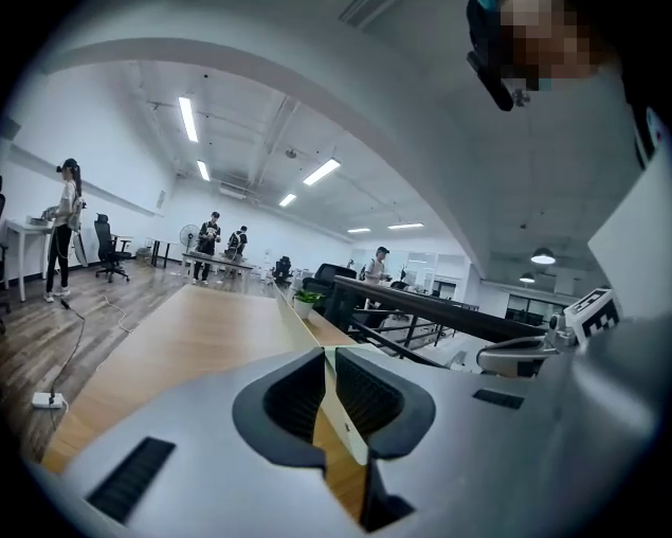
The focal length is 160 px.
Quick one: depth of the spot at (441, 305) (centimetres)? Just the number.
53.7
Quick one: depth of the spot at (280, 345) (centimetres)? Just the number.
51.0
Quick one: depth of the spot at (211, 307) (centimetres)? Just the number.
61.2
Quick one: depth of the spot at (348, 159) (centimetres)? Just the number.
338.6
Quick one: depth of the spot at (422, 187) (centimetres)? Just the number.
158.4
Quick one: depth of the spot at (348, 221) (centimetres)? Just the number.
637.0
